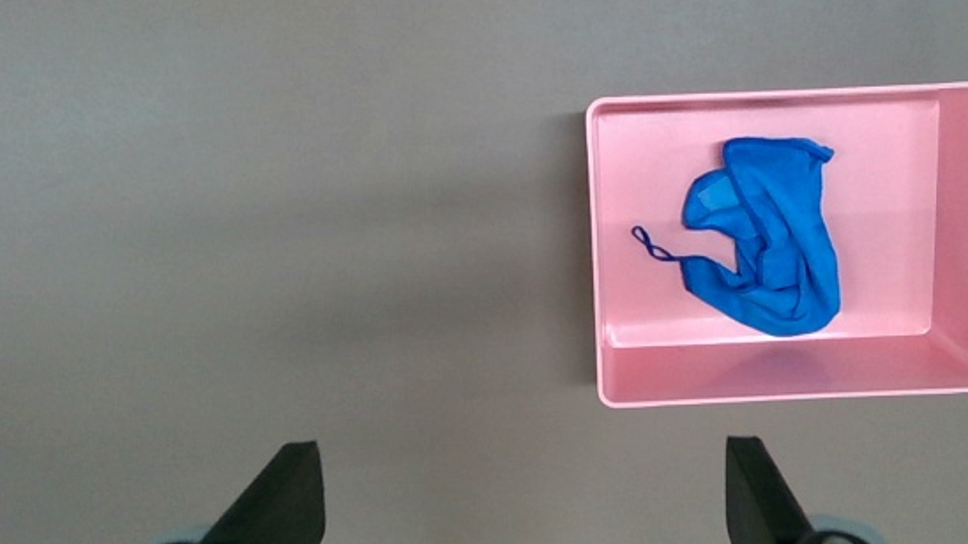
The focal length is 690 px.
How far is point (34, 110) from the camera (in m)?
0.606
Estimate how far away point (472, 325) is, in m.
0.632
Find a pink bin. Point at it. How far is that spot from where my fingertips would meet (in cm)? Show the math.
Where the fingertips would meet: pixel (524, 451), depth ≈ 16.4 cm
Pink bin: pixel (924, 168), depth ≈ 60.0 cm
Forward = object depth - fingertip depth = 60.0 - 16.4 = 43.6 cm
Right of the fingertips ≈ 32.4 cm
Down from the fingertips ≈ -8.9 cm
Total distance = √(forward² + right² + down²) = √(43.6² + 32.4² + (-8.9)²) = 55.0 cm
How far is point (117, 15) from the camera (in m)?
0.591
